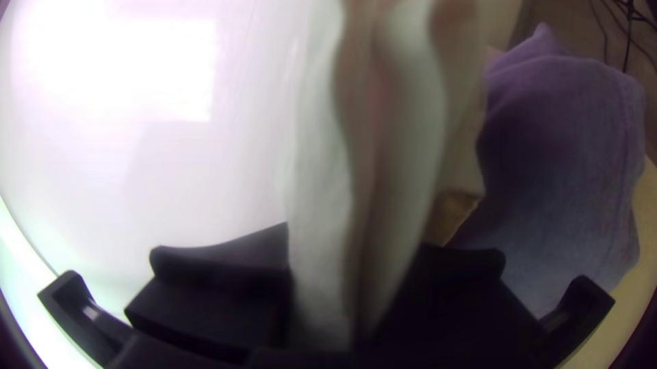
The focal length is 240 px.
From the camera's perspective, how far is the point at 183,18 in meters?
0.305

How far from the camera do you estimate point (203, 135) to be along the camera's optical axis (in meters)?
0.455

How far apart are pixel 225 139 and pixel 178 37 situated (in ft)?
0.800

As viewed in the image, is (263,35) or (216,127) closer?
(263,35)

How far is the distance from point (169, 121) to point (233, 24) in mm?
237

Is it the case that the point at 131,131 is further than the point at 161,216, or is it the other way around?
the point at 161,216

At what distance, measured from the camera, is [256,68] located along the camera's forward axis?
1.380ft

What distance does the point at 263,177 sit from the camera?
0.581m

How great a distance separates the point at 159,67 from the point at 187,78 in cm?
6.4

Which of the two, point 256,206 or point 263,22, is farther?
point 256,206

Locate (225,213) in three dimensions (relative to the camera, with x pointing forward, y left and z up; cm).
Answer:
(60.2, 29.1, -16.0)

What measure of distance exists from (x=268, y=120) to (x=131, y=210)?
471 millimetres

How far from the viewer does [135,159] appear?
405mm

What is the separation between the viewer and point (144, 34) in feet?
0.928

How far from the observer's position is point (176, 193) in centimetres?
50.5

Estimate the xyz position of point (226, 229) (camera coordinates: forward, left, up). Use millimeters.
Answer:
(640, 309, -222)

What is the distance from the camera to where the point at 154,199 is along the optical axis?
48.2 centimetres

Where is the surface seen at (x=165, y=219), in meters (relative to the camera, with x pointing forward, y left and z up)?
(0.532, 0.462, -0.179)

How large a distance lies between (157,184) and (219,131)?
22.5 cm

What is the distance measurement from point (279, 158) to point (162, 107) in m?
0.301

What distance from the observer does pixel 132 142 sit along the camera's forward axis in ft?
1.254

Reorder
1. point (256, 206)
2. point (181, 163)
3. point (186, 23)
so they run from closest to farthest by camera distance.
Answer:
point (186, 23) < point (181, 163) < point (256, 206)

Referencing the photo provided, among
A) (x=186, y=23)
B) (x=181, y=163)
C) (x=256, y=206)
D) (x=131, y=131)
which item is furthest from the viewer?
(x=256, y=206)
